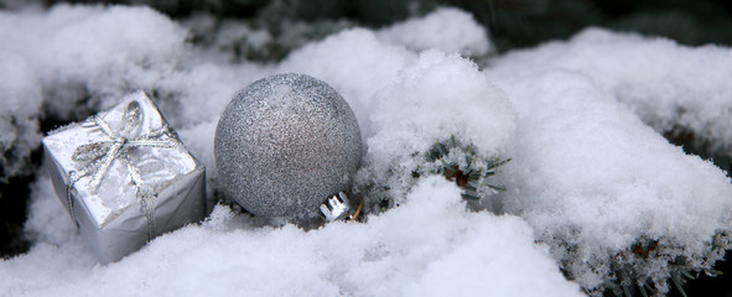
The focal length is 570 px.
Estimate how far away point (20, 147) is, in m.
0.273
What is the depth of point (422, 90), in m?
0.227
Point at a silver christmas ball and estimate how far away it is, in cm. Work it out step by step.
Pixel: (286, 146)
Endpoints: (232, 198), (341, 97)
Apparent size = √((341 − 232)² + (198 − 97)²) = 149 px
Physical size ≈ 5.9 cm
Depth = focal length × physical size / apparent size = 570 × 5.9 / 149 = 22.6 cm
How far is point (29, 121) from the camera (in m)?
0.275
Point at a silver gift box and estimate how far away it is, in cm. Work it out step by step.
Pixel: (118, 181)
Endpoints: (62, 128), (182, 225)
Apparent size = √((182 − 62)² + (225 − 128)²) = 154 px
Physical size ≈ 6.5 cm
Depth = focal length × physical size / apparent size = 570 × 6.5 / 154 = 24.1 cm
